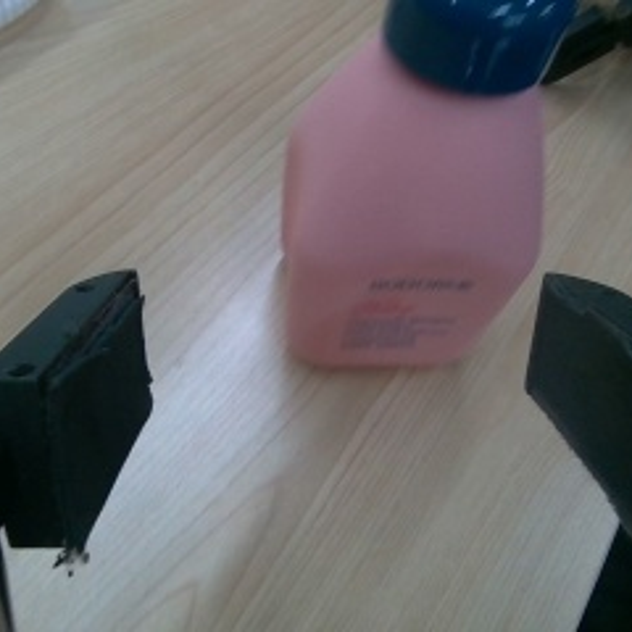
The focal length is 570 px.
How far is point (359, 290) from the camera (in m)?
0.16
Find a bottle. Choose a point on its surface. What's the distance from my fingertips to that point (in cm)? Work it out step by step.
Where the fingertips would meet: pixel (354, 326), depth ≈ 11.2 cm
Bottle: pixel (412, 175), depth ≈ 13.5 cm
Ahead = object depth − fingertip depth = 13.5 − 11.2 = 2.3 cm
Right of the fingertips ≈ 1.6 cm
Down from the fingertips ≈ -3.5 cm
Straight-line distance = √(ahead² + right² + down²) = √(2.3² + 1.6² + (-3.5)²) = 4.5 cm
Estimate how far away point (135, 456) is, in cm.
18.8
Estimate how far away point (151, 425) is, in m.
0.19
